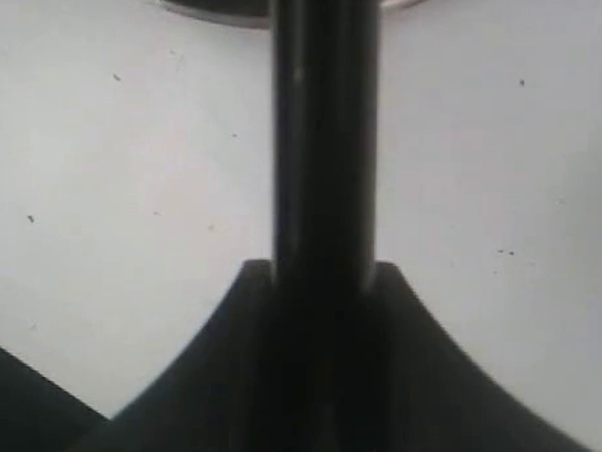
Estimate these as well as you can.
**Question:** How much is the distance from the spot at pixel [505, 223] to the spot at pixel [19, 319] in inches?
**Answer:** 8.4

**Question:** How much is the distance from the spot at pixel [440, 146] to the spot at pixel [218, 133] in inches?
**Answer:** 3.2

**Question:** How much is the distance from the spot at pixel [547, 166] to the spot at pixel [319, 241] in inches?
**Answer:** 5.5

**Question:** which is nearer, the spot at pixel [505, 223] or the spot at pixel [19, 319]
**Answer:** spot at pixel [505, 223]

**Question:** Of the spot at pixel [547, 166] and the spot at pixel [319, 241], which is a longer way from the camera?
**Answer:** spot at pixel [547, 166]

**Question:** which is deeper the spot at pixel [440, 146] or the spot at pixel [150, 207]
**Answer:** spot at pixel [150, 207]

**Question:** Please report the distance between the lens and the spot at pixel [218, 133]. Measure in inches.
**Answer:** 9.5

